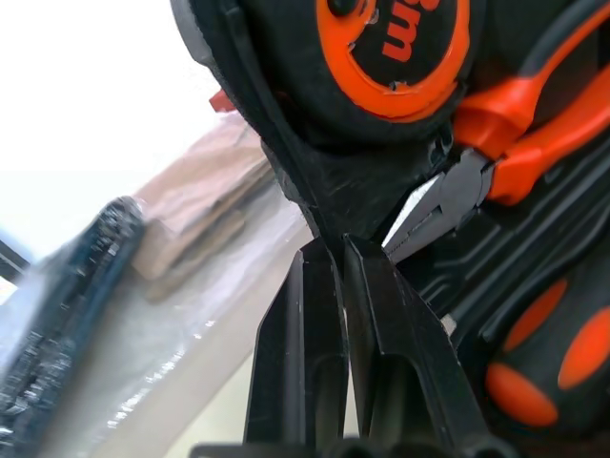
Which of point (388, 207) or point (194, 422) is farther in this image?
point (194, 422)

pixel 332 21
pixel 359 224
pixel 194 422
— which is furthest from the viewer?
pixel 194 422

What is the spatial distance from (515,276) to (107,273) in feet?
0.917

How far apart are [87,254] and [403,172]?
0.878 ft

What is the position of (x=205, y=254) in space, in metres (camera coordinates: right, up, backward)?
(-0.075, -0.018, -0.288)

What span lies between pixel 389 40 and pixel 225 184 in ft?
0.815

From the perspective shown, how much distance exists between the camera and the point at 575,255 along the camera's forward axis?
133 millimetres

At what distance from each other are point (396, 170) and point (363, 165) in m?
0.014

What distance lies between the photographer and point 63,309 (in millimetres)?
261

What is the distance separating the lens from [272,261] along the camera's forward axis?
0.245 m

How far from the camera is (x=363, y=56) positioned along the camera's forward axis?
0.276 ft

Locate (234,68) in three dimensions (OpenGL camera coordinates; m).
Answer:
(-0.013, 0.031, -0.071)

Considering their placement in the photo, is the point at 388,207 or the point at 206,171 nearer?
the point at 388,207

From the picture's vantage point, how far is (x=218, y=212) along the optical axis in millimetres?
304

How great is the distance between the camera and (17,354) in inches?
9.14

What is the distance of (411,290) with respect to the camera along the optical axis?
7.3cm

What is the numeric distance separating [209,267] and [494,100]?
21.4 cm

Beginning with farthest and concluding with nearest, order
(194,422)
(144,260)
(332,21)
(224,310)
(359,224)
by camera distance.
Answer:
(144,260)
(224,310)
(194,422)
(359,224)
(332,21)

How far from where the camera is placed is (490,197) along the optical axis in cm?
14.0

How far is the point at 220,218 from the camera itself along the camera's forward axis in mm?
307

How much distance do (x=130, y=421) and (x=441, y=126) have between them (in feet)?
0.705

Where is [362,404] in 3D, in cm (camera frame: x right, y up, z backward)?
(1.1, -3.1, -6.6)
